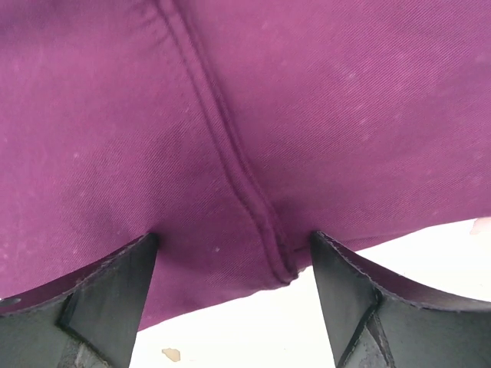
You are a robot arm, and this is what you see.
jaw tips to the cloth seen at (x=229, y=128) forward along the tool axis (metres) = 0.026
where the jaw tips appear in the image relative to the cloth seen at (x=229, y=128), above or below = below
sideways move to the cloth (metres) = left: 0.001
